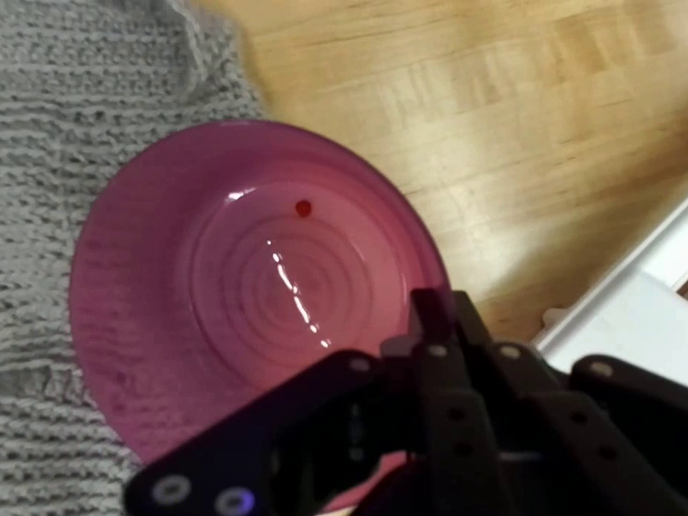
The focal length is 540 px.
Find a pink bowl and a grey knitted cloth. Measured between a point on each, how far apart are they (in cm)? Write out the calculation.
Pink bowl: at (256, 253), depth ≈ 19.0 cm
Grey knitted cloth: at (49, 84), depth ≈ 20.8 cm
Offset across the image ≈ 10.5 cm
Depth offset = 20.8 - 19.0 = 1.8 cm
Distance = sqrt(offset across the image^2 + depth offset^2) = sqrt(10.5^2 + 1.8^2) = 10.7 cm
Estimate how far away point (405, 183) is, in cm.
23.0
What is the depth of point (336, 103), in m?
0.23
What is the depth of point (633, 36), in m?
0.23
